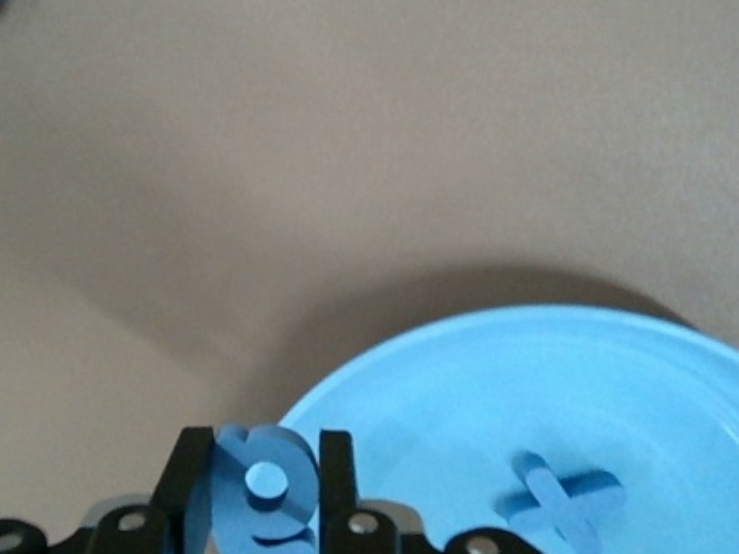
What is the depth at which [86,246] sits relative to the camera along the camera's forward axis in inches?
8.83

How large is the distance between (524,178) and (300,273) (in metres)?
0.075

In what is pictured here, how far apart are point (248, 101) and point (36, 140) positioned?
0.235ft

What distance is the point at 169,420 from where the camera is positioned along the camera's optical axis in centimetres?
24.2

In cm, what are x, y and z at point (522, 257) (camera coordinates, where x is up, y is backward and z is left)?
(0.6, -22.0, -4.7)

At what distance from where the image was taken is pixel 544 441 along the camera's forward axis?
0.761ft

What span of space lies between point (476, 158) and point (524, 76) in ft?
0.090

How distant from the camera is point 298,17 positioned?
0.658 feet

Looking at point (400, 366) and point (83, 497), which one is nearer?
point (400, 366)

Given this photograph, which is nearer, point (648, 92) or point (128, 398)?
point (648, 92)

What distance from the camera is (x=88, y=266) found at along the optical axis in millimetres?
226

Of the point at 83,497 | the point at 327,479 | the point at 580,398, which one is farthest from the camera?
the point at 83,497

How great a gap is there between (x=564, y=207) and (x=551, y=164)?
0.014 metres

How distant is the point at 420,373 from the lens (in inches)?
8.75

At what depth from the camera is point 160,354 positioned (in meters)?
0.235

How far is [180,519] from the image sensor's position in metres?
0.127

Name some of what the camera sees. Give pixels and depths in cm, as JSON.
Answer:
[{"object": "blue letter", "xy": [266, 499], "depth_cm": 14.9}]

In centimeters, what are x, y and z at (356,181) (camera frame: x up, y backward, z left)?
(3.0, -21.5, 0.4)
